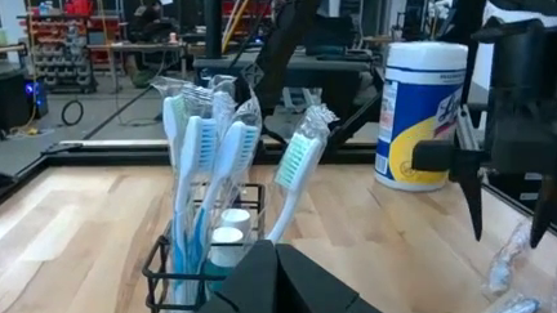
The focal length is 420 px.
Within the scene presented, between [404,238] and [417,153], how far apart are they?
0.135m

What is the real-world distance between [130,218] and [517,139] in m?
0.466

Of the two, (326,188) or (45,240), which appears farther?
(326,188)

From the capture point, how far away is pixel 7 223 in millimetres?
535

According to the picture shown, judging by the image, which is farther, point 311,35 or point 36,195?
point 311,35

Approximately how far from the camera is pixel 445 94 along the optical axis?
661mm

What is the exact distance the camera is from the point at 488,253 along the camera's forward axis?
524mm

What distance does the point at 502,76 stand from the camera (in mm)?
404

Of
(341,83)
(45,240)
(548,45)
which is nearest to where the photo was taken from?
(548,45)

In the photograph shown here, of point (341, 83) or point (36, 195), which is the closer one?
point (36, 195)

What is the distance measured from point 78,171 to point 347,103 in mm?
736

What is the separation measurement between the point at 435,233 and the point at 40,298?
482mm

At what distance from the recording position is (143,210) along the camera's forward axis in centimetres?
59.5

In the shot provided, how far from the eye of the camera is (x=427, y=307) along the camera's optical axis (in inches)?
16.56

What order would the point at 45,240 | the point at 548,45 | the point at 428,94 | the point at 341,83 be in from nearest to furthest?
the point at 548,45 → the point at 45,240 → the point at 428,94 → the point at 341,83

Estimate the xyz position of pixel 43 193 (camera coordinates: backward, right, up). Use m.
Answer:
(-0.636, -0.381, -0.060)

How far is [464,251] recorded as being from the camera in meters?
0.525

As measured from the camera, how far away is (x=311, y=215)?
0.606 m

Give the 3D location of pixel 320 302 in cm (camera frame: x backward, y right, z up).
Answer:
(-7.1, 0.7, -2.5)

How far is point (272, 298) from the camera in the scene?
0.238 feet

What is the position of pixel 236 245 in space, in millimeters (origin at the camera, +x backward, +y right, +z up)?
(-300, -31, -65)

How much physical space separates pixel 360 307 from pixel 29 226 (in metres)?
0.590

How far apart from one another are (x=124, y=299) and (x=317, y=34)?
121.1 cm
